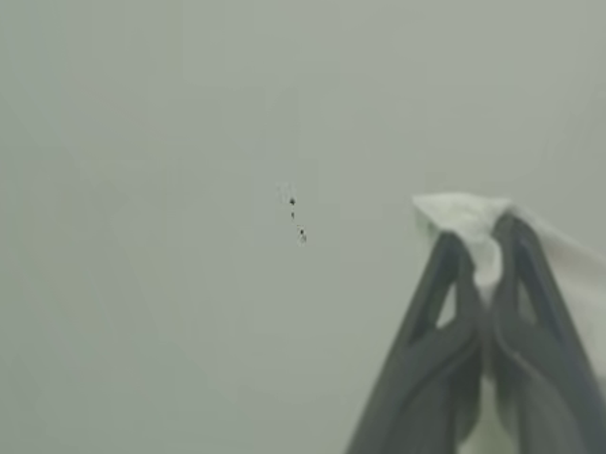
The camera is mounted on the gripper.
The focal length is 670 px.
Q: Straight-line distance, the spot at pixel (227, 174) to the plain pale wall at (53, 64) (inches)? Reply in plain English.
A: Straight-line distance, the spot at pixel (227, 174) to the plain pale wall at (53, 64): 5.6 inches.
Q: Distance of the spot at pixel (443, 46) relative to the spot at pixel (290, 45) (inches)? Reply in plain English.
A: The spot at pixel (443, 46) lies at a distance from the spot at pixel (290, 45) of about 4.7 inches.
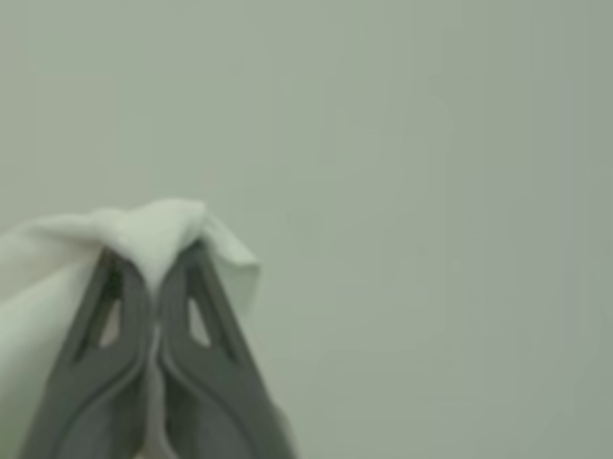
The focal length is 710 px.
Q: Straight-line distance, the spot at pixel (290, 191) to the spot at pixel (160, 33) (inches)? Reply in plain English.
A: Straight-line distance, the spot at pixel (290, 191) to the spot at pixel (160, 33): 3.5 inches.
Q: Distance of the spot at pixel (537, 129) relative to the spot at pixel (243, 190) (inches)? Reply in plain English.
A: The spot at pixel (537, 129) lies at a distance from the spot at pixel (243, 190) of about 5.2 inches.
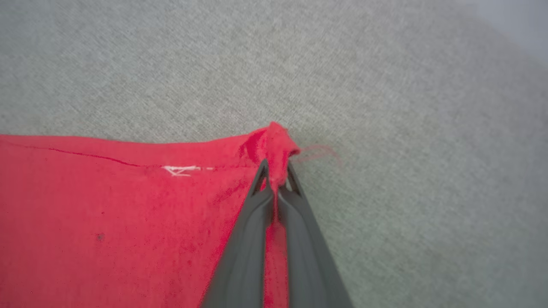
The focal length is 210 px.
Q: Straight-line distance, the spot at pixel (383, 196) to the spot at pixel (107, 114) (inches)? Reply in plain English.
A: Straight-line distance, the spot at pixel (383, 196) to the spot at pixel (107, 114): 6.6 inches.
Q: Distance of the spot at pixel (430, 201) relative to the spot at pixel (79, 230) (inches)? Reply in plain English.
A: The spot at pixel (430, 201) lies at a distance from the spot at pixel (79, 230) of about 7.7 inches.
